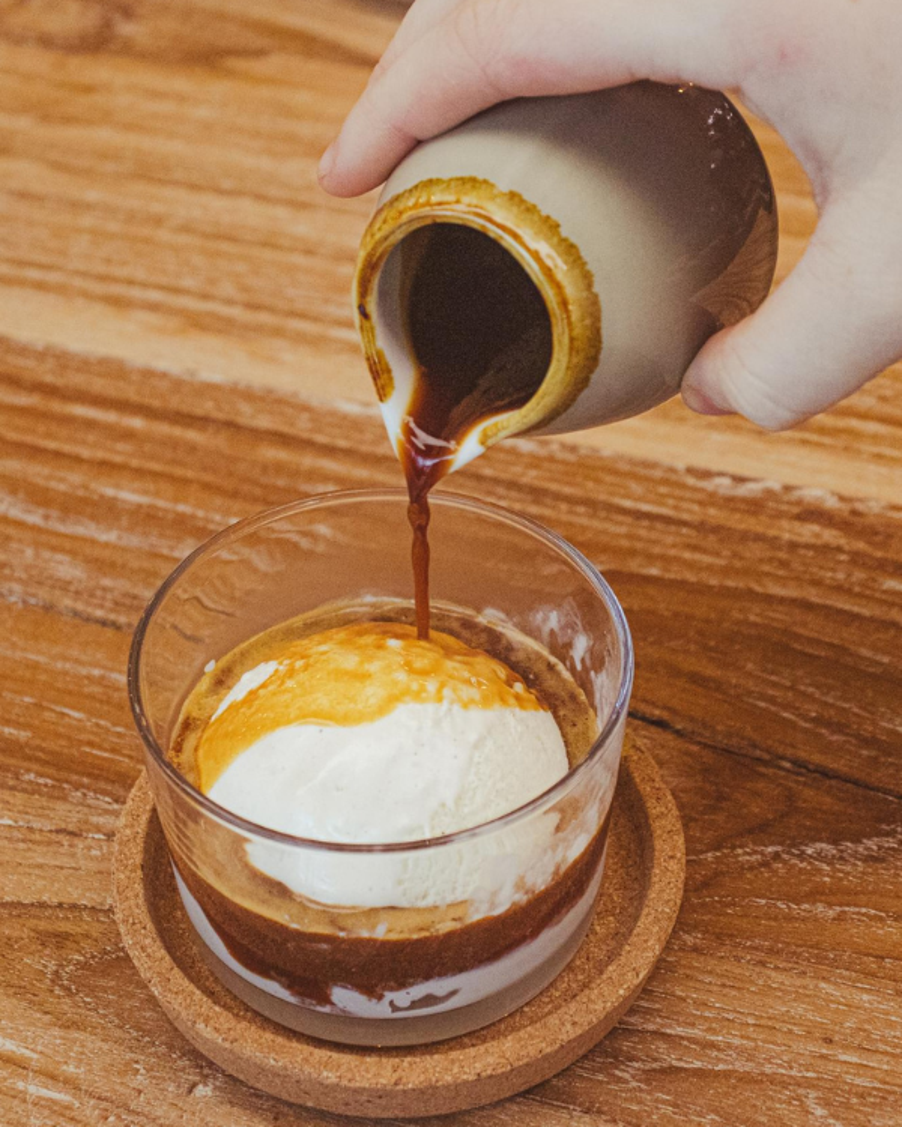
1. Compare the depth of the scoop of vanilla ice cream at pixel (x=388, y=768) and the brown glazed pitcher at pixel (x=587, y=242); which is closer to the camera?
brown glazed pitcher
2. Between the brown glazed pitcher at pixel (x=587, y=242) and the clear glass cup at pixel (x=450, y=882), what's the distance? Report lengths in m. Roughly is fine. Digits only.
0.10
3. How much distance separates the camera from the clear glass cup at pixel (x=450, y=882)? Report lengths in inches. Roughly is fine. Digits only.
11
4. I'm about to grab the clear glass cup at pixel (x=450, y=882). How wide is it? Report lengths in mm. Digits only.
89
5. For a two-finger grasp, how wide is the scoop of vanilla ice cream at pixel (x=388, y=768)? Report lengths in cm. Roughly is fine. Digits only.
7
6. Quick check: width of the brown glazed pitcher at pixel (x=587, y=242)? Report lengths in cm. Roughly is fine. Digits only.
6
